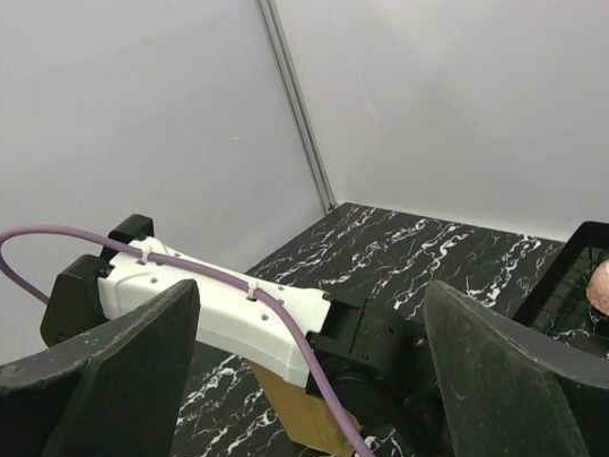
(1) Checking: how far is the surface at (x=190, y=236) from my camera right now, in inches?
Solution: 39.7 inches from the camera.
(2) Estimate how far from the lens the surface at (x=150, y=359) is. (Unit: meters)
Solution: Approximately 0.106 meters.
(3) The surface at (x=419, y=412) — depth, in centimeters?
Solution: 32.3 centimeters from the camera.
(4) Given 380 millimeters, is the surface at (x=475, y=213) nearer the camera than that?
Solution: no
